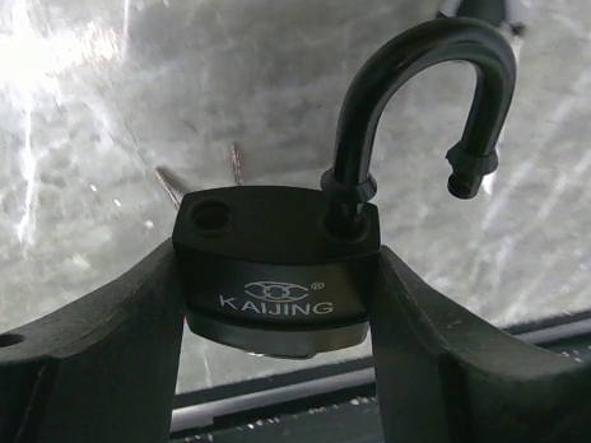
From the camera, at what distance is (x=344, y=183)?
11.6cm

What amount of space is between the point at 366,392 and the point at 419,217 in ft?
0.46

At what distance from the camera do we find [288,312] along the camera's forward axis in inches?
5.19

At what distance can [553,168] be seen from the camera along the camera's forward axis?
0.739ft

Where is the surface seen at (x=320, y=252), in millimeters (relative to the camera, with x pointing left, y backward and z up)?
(-6, -123, -8)

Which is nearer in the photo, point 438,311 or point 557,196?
point 438,311

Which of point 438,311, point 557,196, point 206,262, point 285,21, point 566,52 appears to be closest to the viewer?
point 438,311

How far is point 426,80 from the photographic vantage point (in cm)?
18.6

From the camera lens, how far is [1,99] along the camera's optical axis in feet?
0.53

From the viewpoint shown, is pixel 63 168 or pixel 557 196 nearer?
pixel 63 168

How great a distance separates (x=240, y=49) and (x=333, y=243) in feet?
0.26

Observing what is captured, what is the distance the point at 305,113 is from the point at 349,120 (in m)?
0.08

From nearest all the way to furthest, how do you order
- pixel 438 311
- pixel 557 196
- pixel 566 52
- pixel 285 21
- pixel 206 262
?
pixel 438 311 < pixel 206 262 < pixel 285 21 < pixel 566 52 < pixel 557 196

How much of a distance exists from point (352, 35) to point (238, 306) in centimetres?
10.1

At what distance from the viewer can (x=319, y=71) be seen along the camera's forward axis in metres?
0.18

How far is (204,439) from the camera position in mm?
307

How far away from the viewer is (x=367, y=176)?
0.12m

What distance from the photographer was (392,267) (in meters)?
0.12

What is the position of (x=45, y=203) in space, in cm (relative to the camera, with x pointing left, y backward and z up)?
(9.4, -18.9, 0.7)

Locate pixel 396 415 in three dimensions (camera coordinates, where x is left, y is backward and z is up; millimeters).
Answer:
(-22, -107, -41)

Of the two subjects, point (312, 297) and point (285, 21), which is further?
point (285, 21)

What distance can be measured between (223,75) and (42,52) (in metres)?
0.06

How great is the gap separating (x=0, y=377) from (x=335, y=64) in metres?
0.15
